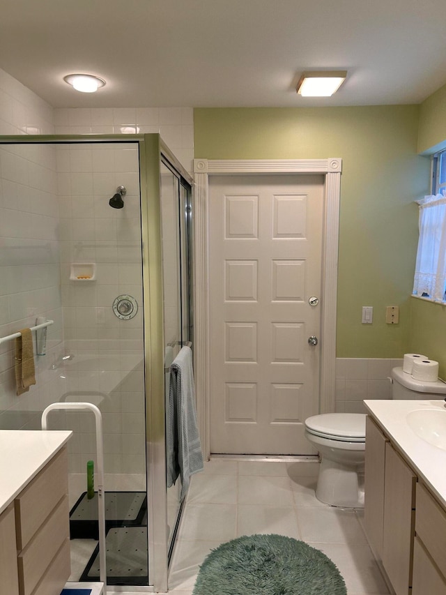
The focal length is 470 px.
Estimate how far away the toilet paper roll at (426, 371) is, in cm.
268.2
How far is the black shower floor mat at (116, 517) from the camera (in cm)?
222.3
